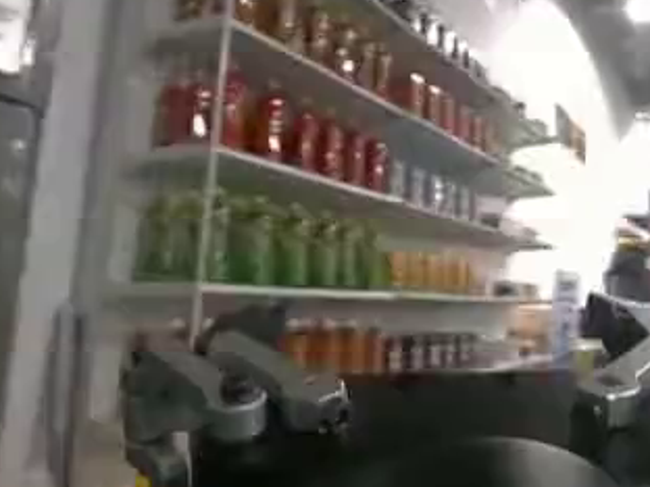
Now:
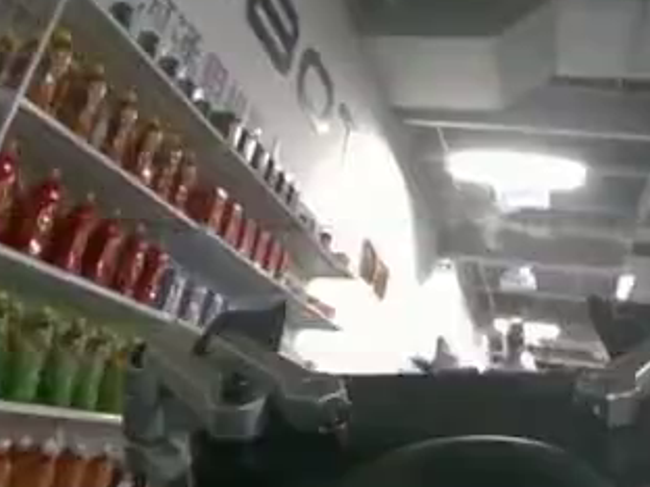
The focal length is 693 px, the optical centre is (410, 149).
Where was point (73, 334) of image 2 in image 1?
[323, 225]
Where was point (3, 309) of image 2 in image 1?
[263, 211]
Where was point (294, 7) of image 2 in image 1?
out of view
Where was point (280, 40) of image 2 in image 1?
out of view
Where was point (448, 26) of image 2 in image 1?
out of view
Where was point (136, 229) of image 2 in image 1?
[352, 125]
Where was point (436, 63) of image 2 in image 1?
out of view
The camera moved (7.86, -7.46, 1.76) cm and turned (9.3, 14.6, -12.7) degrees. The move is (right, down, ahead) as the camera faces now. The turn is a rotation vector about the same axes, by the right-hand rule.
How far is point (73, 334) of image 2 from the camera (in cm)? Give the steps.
Match in image 1: (323, 225)
Lens distortion: small
Without the rotation = (323, 225) rotated by (-9.3, -14.6, 12.7) degrees = (99, 307)
Shift in y = 307 - 334 = -27 px
Pixels from centre = 307 - 149 = 158 px
Depth = (focal length × move down - pixels from centre × move ahead) / shift = (693 × (-7.46) - 158 × 1.76) / (-27) = (-5169.78 - 278.08) / (-27) = -5447.86 / (-27) = 201.8 cm
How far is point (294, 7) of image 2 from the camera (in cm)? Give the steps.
Match in image 1: out of view, so can't triangulate
Estimated depth ≈ 400.0 cm
